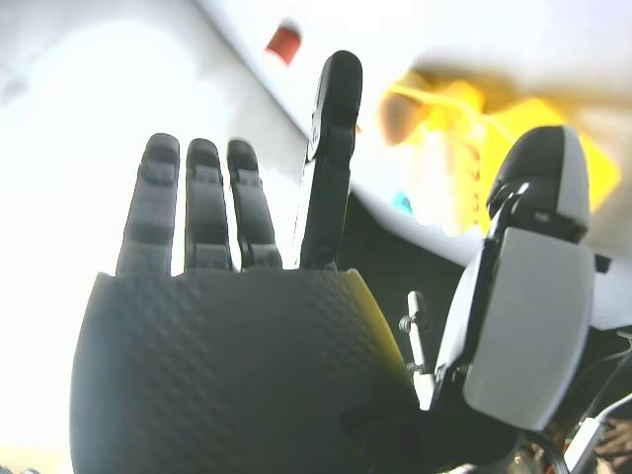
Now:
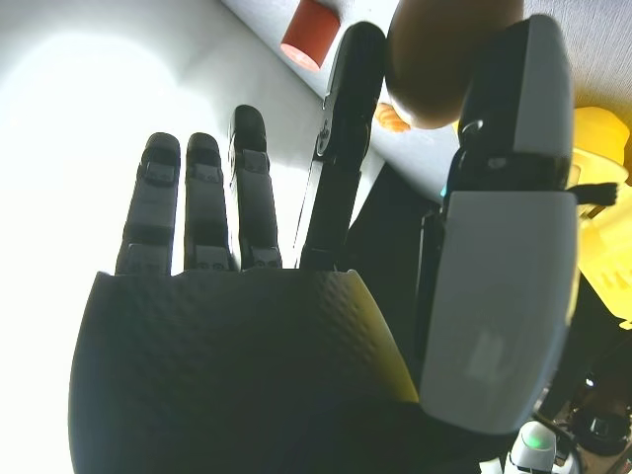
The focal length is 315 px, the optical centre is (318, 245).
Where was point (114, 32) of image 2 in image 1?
[147, 41]
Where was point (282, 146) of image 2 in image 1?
[261, 152]
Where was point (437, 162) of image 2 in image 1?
[384, 173]
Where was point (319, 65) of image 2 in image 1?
[290, 64]
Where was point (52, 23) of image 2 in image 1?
[106, 26]
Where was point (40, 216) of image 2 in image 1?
[61, 162]
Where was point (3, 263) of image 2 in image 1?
[20, 194]
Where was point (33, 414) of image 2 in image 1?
[3, 346]
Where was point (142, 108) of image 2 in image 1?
[157, 97]
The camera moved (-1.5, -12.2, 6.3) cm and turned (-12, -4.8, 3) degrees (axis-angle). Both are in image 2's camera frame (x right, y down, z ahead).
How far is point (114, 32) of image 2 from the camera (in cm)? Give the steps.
Same point in image 1: (147, 41)
Lens distortion: too large to triangulate
Depth by eye ≈ 25.5 cm
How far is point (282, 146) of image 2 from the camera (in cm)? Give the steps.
Same point in image 1: (261, 152)
Lens distortion: small
Without the rotation = (261, 152) rotated by (12, 4.8, -3) degrees = (277, 79)
Disparity in y = 79 − 146 = -67 px
Pixels from centre = 79 − 245 = -166 px
Depth = (focal length × move down − pixels from centre × move ahead) ÷ disparity = (315 × (-12.2) − (-166) × 6.3) ÷ (-67) = (-3843 − (-1045.8)) ÷ (-67) = -2797.2 ÷ (-67) = 41.7 cm
